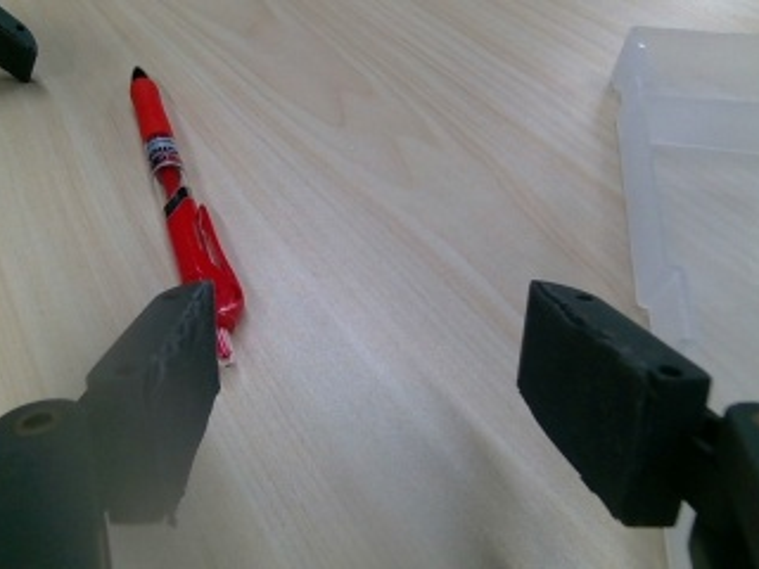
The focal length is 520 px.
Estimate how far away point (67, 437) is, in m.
0.06
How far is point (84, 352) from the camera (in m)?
0.15
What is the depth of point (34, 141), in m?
0.20
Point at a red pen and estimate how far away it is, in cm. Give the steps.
Location: (205, 266)
Edges: (168, 222), (205, 206)
Size in the image = sqrt((205 - 168)**2 + (222 - 206)**2) = 40 px
Actual size ~ 1.3 cm
Distance = focal length * actual size / size in the image = 520 * 1.3 / 40 = 16.9 cm
